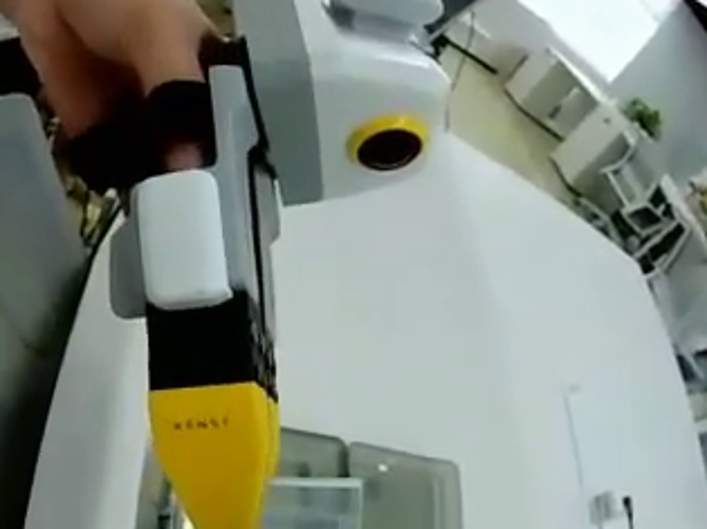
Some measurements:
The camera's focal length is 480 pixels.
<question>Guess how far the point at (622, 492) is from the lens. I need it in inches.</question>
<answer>21.3</answer>
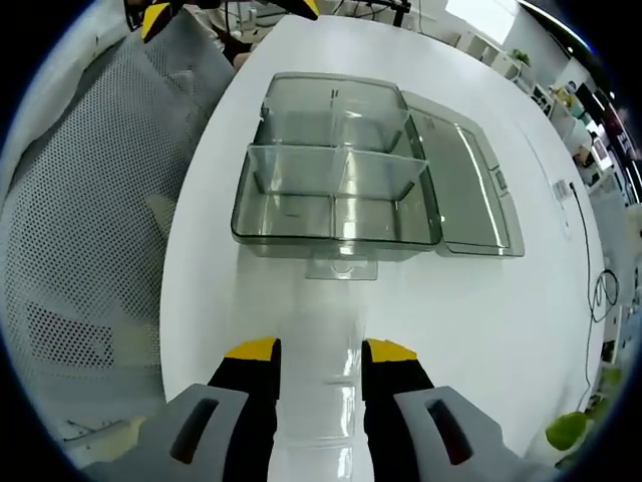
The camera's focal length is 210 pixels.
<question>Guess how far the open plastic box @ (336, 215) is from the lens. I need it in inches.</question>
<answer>6.2</answer>
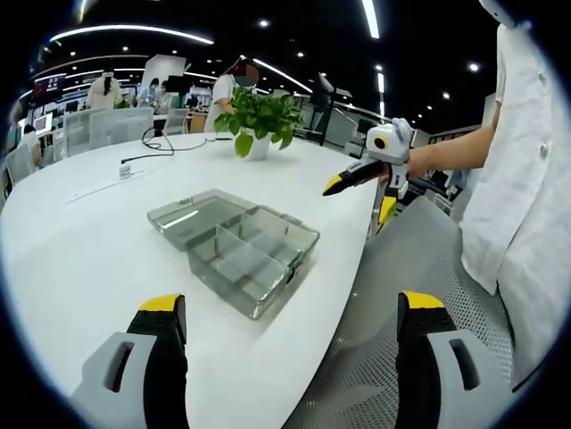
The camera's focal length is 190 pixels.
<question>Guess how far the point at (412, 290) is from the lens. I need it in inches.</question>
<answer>7.1</answer>
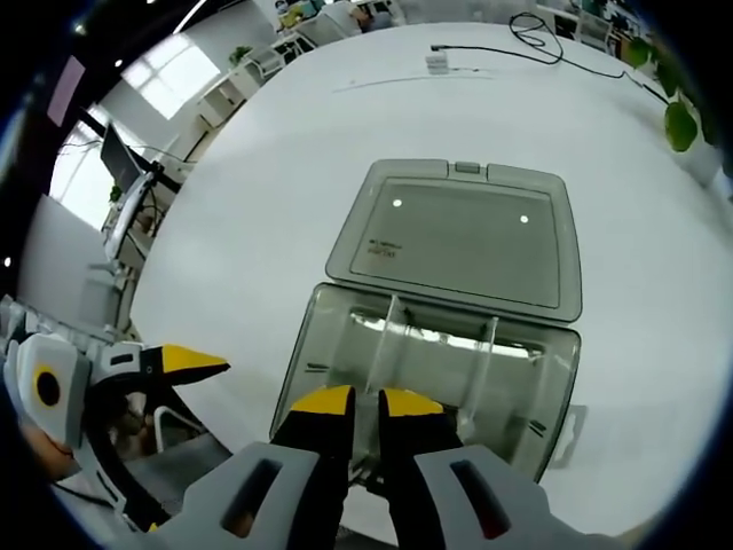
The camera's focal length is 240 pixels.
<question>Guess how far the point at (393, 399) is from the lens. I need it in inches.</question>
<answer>3.8</answer>
